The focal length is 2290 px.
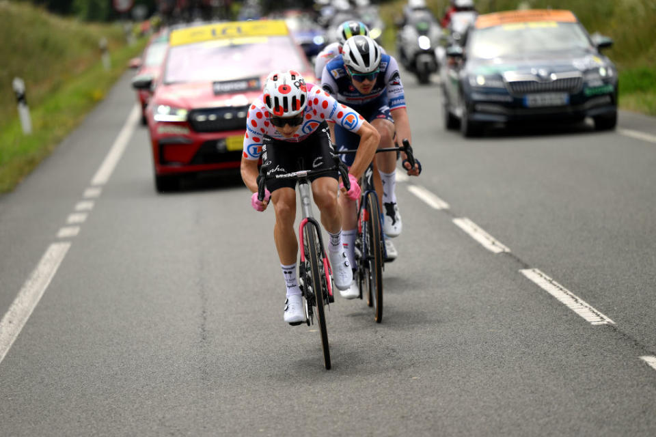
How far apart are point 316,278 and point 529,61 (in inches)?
810

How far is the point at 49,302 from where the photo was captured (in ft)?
56.1

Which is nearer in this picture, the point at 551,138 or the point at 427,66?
the point at 551,138

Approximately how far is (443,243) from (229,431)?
896cm

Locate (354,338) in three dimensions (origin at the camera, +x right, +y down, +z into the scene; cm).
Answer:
(16, 72, 1377)

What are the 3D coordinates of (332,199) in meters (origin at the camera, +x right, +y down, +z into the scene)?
(0.03, -0.11, 12.96)

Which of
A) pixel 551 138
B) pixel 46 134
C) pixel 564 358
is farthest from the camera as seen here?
pixel 46 134

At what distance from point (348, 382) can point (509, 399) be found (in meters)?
1.30

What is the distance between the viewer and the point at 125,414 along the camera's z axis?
37.5ft

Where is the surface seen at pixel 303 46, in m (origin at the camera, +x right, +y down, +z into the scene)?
(-0.30, -2.12, 28.23)

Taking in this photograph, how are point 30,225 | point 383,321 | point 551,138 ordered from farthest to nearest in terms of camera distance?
point 551,138, point 30,225, point 383,321

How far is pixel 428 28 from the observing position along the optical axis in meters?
62.5

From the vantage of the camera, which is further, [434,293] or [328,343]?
[434,293]

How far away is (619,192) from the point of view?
74.8 feet

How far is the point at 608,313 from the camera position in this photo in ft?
45.5

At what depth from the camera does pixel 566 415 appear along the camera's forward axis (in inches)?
404

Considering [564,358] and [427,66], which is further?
[427,66]

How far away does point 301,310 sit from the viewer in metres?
13.0

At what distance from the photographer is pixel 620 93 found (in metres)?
41.2

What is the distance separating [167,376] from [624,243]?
6316 millimetres

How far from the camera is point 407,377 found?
1187cm

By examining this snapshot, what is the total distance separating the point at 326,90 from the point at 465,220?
5.84 meters

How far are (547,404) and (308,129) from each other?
301 cm
